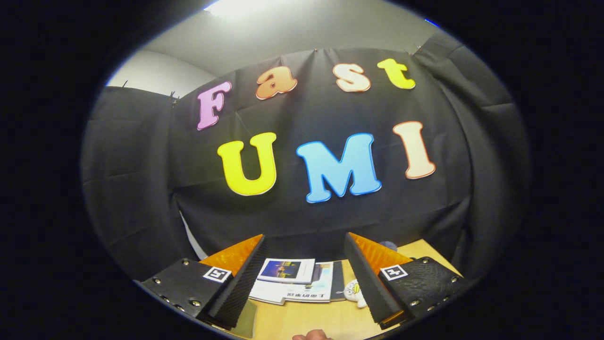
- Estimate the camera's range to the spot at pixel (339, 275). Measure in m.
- 0.488 m
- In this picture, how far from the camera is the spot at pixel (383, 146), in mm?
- 631 mm
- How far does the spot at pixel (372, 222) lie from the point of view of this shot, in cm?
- 65.2 cm
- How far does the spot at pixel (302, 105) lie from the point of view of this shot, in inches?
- 26.5 in
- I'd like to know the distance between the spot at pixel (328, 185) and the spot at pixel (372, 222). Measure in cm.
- 29.3 cm
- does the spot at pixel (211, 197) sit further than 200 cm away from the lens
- no
